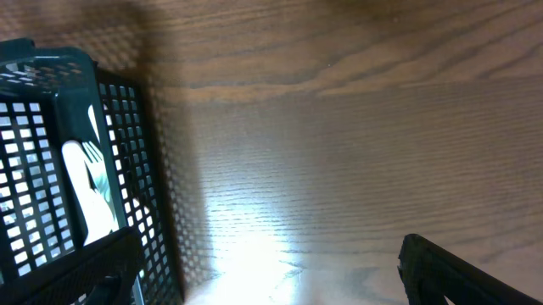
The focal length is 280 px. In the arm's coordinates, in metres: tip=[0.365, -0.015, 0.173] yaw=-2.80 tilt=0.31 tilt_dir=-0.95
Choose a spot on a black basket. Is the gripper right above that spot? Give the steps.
Black basket: at (53, 81)
Going straight down, the gripper lands at: (286, 162)
Error right in the image: about -0.215 m
Error up in the image: about 0.079 m
Image right, in the arm's axes = (cos(yaw), sin(yaw)) = (cos(-2.80), sin(-2.80)) = (-0.942, -0.335)
Image up, in the arm's axes = (-sin(yaw), cos(yaw)) = (0.335, -0.942)
Move = error right * image right + error up * image up = -0.215 * (-0.942, -0.335) + 0.079 * (0.335, -0.942) = (0.229, -0.002) m
Goal = tip + move = (0.365, -0.015) + (0.229, -0.002) = (0.594, -0.017) m
Distance to move = sqrt(0.229^2 + (-0.002)^2) = 0.229 m
Lined up (within 0.02 m)? 0.229 >= 0.02, so no
